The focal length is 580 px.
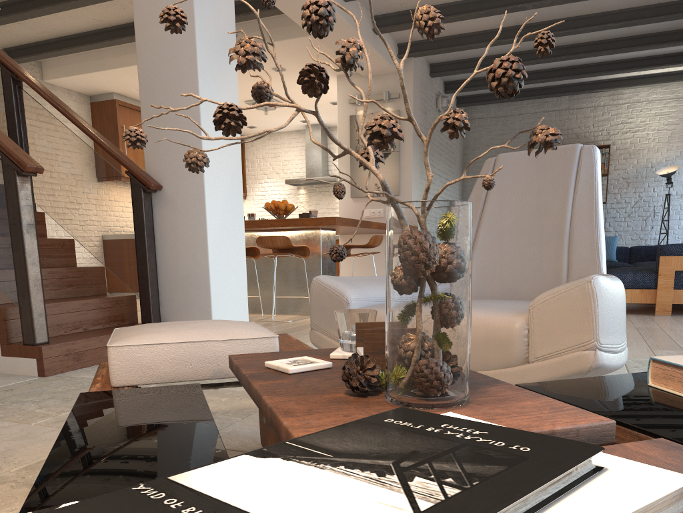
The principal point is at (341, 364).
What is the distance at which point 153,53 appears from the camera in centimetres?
355

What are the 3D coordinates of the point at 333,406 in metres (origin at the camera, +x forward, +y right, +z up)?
(0.83, -0.01, -0.06)

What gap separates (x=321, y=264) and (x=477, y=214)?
3.35m

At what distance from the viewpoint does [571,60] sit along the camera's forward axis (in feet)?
25.0

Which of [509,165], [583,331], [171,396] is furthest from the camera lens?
[509,165]

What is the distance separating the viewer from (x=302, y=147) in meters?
10.6

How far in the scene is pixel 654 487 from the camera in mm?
384

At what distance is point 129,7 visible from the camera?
228 inches

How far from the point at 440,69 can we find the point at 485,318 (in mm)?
7166

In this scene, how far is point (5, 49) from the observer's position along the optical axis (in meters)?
6.86

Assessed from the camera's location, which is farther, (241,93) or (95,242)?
(241,93)

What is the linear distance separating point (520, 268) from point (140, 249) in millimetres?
2499

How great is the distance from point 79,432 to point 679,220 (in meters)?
10.2

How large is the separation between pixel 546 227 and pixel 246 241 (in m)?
4.15

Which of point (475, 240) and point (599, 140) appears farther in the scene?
point (599, 140)

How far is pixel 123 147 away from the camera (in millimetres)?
8161

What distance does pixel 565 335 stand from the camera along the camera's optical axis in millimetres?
1525

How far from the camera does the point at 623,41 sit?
22.5ft

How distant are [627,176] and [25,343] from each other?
9245 millimetres

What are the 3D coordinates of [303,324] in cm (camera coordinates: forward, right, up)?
(503, -33, 35)

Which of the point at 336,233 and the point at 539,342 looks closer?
the point at 539,342

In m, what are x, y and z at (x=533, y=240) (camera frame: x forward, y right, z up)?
(2.23, 0.74, 0.48)

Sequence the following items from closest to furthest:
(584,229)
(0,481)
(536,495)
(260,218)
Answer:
(536,495)
(0,481)
(584,229)
(260,218)
